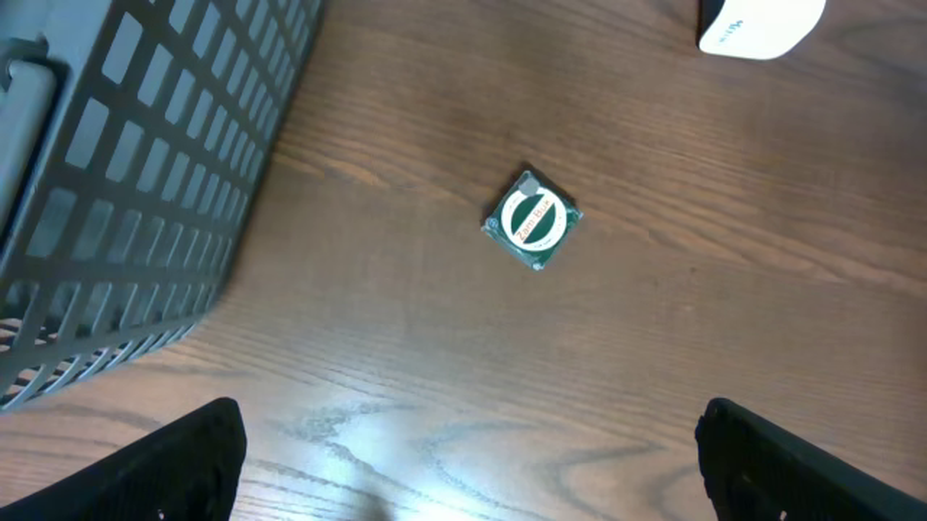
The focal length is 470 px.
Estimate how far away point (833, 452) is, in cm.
43.4
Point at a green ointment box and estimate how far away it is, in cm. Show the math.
Pixel: (536, 216)
Edges: (509, 251), (557, 189)
Size in the image = √((557 − 509)² + (251 − 189)²) = 78 px
Real size ≈ 6.8 cm
Distance = focal length × real size / size in the image = 470 × 6.8 / 78 = 41.0 cm
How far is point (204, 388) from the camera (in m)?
0.397
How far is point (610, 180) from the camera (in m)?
0.440
